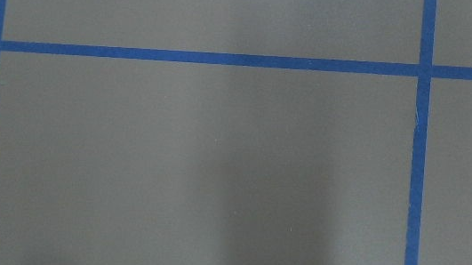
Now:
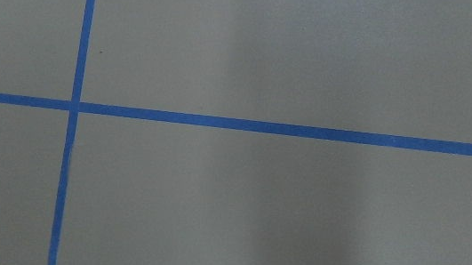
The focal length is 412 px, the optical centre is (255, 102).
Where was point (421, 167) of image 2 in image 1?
[337, 88]
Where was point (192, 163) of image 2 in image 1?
[113, 96]
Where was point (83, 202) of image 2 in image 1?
[6, 141]
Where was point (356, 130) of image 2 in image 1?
[273, 55]
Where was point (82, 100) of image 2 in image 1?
[4, 38]
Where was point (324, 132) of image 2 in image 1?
[243, 58]
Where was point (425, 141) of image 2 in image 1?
[341, 63]
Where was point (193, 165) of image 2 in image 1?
[114, 99]
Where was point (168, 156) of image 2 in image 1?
[89, 91]
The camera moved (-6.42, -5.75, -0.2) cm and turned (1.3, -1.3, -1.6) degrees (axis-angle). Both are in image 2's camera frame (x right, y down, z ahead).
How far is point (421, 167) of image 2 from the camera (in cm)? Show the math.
In image 1: (337, 88)
Lens distortion: small
Without the rotation = (337, 88) rotated by (-1.3, 1.3, 1.6) degrees = (347, 100)
Parallax in x = 347 - 421 = -74 px
Pixels from centre = 347 - 255 = 92 px
Depth = (focal length * move right - pixels from centre * move ahead) / parallax = (412 * (-6.42) - 92 * (-0.2)) / (-74) = (-2645.04 - (-18.4)) / (-74) = -2626.64 / (-74) = 35.5 cm
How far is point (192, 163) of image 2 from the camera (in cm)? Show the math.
In image 1: (113, 96)
Lens distortion: small
Without the rotation = (113, 96) rotated by (-1.3, 1.3, 1.6) degrees = (123, 102)
Parallax in x = 123 - 192 = -69 px
Pixels from centre = 123 - 255 = -132 px
Depth = (focal length * move right - pixels from centre * move ahead) / parallax = (412 * (-6.42) - (-132) * (-0.2)) / (-69) = (-2645.04 - 26.4) / (-69) = -2671.44 / (-69) = 38.7 cm
